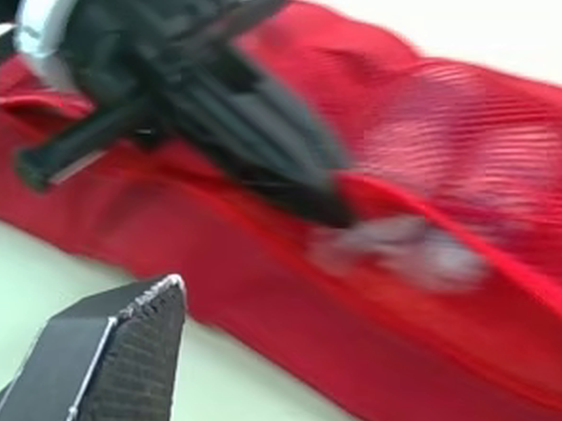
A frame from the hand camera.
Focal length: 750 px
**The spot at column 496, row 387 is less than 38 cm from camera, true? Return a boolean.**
True

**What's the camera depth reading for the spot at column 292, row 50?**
33.9 cm.

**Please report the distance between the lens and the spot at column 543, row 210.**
23.6 cm.

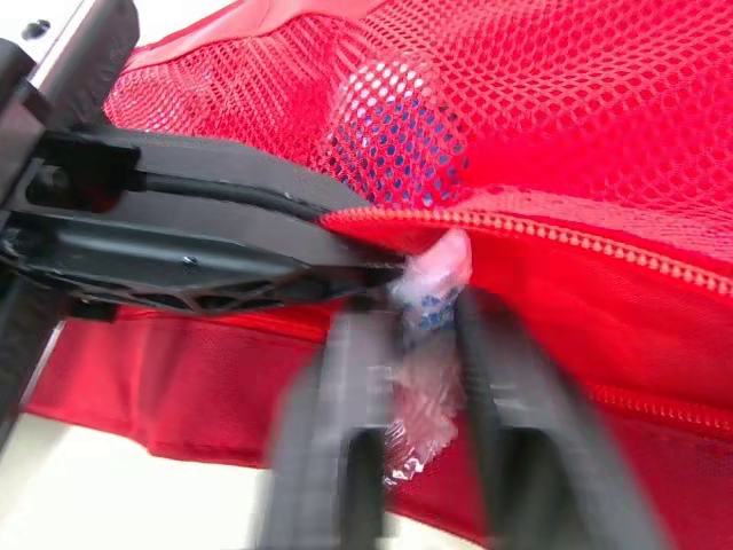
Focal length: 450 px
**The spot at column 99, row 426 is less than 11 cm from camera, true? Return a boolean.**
False

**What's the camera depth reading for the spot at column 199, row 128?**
17.3 cm.

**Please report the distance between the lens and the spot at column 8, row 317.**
8.3 cm.

